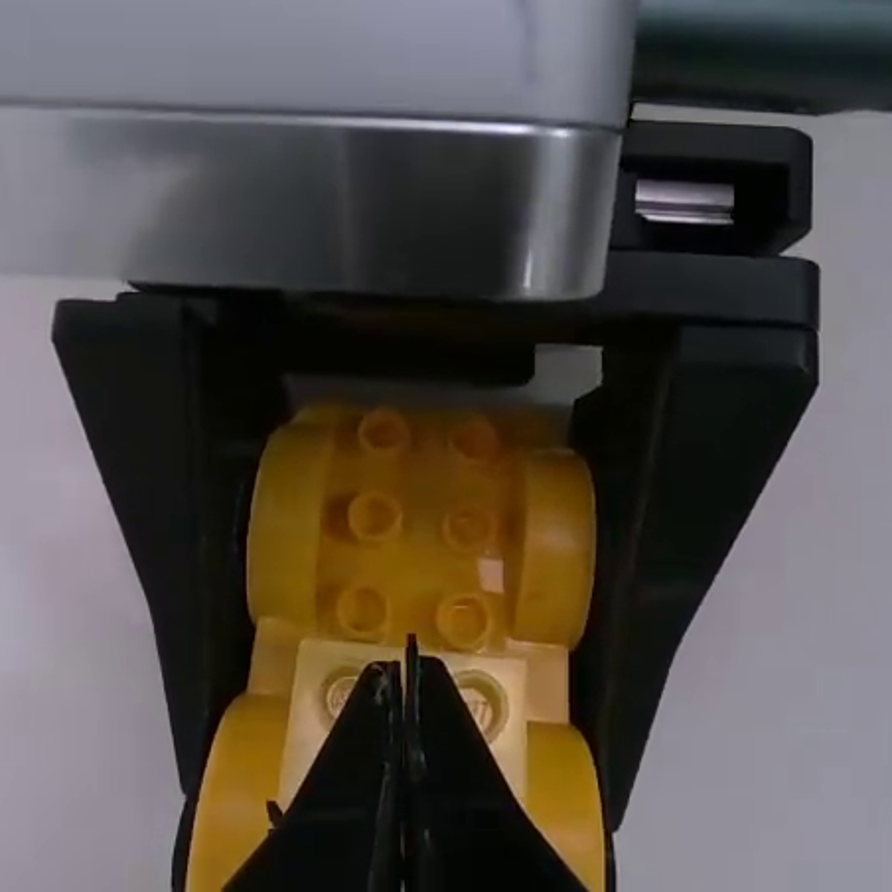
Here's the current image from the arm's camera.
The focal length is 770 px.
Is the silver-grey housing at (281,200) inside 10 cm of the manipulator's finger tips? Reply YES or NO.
YES.
